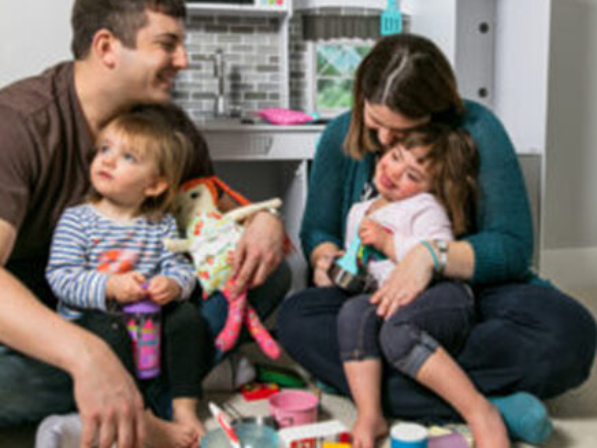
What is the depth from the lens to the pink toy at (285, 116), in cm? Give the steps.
Opposite edges: (257, 114), (313, 119)
Actual size across the line of sight ≈ 18.7 cm
Size in pixels = √((313 − 257)² + (119 − 114)²) = 56 px
Focal length ≈ 730 px
Distance from the camera = focal length × actual size ÷ size in pixels = 730 × 18.7 ÷ 56 = 243.8 cm
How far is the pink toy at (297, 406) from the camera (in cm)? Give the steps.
Opposite edges: (268, 404), (319, 404)
Actual size across the line of sight ≈ 11.2 cm
Size in pixels = 319 − 268 = 51 px
Distance from the camera = focal length × actual size ÷ size in pixels = 730 × 11.2 ÷ 51 = 160.3 cm
